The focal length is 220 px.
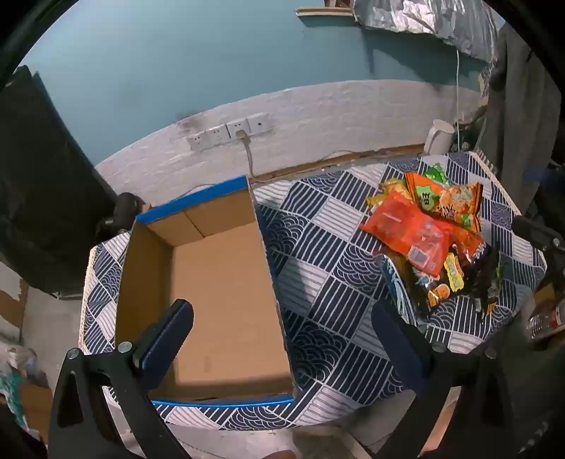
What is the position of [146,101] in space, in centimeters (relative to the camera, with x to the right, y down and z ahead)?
(-49.7, -50.2, 56.2)

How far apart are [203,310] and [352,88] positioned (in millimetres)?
885

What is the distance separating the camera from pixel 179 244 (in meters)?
0.406

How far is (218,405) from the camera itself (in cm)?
15.2

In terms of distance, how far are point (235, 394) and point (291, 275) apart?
0.200m

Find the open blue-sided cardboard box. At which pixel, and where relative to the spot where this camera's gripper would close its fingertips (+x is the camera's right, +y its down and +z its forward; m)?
[219, 282], offset (-0.104, 0.041, 0.218)

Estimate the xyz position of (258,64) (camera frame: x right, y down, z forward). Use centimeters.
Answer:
(-7.7, -59.2, 56.0)

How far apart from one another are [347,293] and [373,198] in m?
0.189

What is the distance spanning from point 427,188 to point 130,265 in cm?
50.3

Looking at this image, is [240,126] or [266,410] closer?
[266,410]

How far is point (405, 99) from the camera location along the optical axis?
70.7 centimetres

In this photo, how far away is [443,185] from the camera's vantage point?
11.11 inches

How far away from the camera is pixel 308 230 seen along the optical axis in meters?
0.355

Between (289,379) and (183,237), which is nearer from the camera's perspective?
(289,379)

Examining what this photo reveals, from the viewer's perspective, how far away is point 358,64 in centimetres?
58.1

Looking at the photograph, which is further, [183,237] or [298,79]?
[298,79]

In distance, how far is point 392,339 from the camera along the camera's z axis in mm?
80

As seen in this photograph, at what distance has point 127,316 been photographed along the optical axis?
0.783 feet
